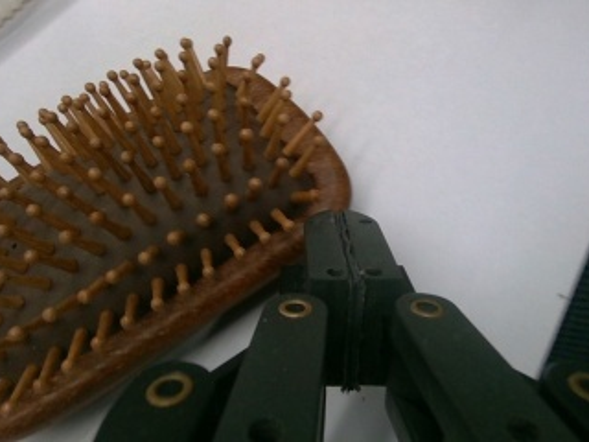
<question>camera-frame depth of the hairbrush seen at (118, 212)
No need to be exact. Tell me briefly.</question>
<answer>0.11m.</answer>
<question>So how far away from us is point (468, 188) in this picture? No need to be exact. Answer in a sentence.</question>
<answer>The depth is 0.13m.</answer>
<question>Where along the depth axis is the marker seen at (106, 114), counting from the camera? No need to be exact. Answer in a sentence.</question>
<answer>I can't tell, because I don't see any marker.</answer>
